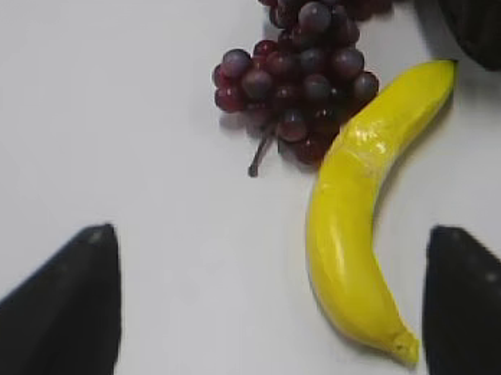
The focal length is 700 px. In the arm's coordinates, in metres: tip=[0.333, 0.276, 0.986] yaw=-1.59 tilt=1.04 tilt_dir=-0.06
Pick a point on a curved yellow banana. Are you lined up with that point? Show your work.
Curved yellow banana: at (363, 207)
Going straight down, the gripper lands: below the picture
Offset right in the picture ≈ 0.063 m
Offset up in the picture ≈ 0.126 m
Picture right, in the arm's axes = (cos(yaw), sin(yaw)) = (cos(-1.59), sin(-1.59)) = (-0.019, -1.000)
Picture up, in the arm's axes = (-sin(yaw), cos(yaw)) = (1.000, -0.019)
Move = offset right · picture right + offset up · picture up = 0.063 · (-0.019, -1.000) + 0.126 · (1.000, -0.019) = (0.125, -0.065) m
New position = tip + move = (0.333, 0.276) + (0.125, -0.065) = (0.458, 0.211) m
Distance to move = √(0.125² + (-0.065)²) = 0.141 m
Lined up (within 0.02 m)? 0.141 ≥ 0.02, so no
